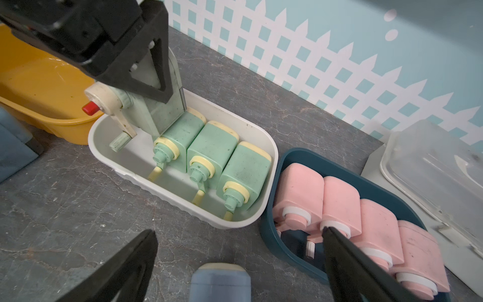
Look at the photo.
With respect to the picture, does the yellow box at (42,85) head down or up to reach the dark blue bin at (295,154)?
down
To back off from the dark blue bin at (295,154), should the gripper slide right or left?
left
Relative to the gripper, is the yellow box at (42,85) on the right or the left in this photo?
left
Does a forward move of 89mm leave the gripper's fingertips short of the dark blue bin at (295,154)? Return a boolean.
true
